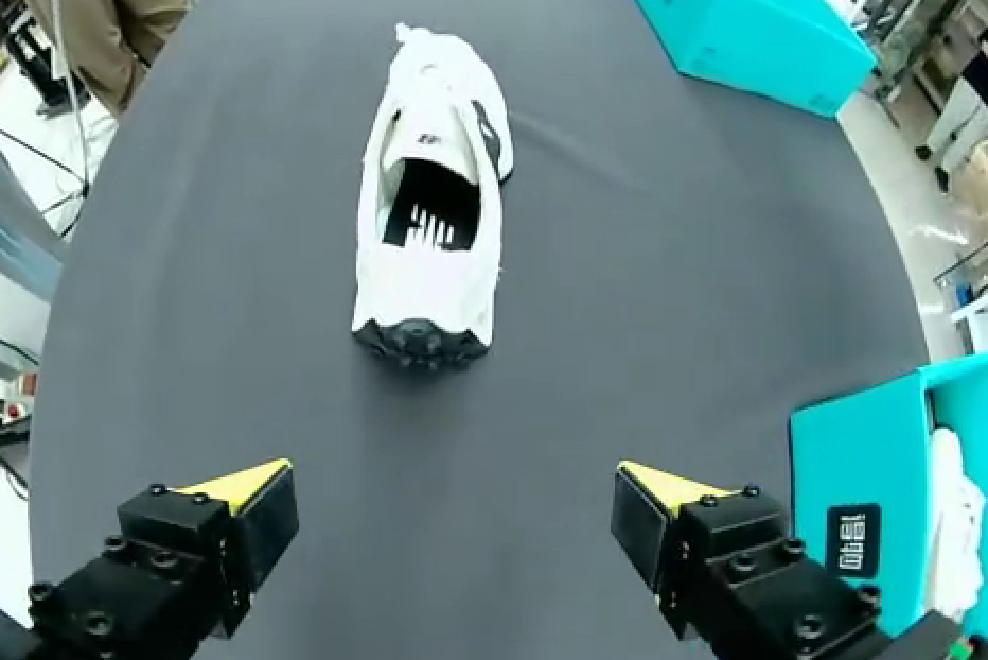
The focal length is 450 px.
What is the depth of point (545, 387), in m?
0.293
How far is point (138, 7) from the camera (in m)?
0.764
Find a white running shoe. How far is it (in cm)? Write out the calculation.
Pixel: (439, 145)
Edge pixels: (360, 190), (501, 207)
Span in the image = sqrt((501 - 360)^2 + (207 - 190)^2) = 142 px
Physical span ≈ 8.4 cm
Depth = focal length * physical span / span in the image = 450 * 8.4 / 142 = 26.6 cm
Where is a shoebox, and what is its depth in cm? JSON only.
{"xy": [736, 20], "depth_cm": 34.4}
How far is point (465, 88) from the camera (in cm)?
29.5
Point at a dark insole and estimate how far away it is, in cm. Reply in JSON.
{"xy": [431, 194], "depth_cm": 29.7}
